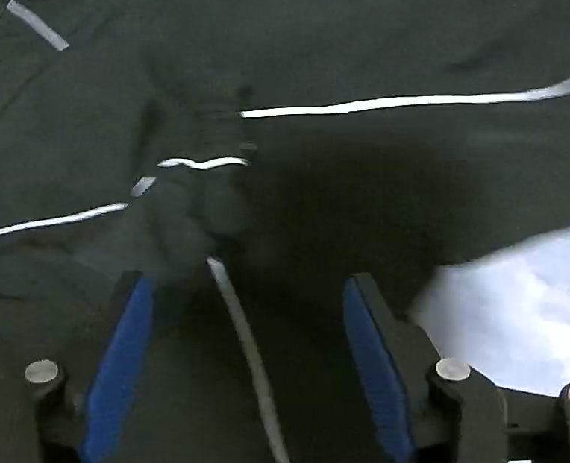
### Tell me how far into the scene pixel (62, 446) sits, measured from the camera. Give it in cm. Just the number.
6.5

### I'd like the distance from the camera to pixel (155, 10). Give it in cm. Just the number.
27.2

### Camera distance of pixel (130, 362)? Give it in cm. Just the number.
9.8

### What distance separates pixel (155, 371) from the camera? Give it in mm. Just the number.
226

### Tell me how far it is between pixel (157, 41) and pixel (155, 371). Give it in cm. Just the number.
20.0

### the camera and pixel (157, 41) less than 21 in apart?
Yes

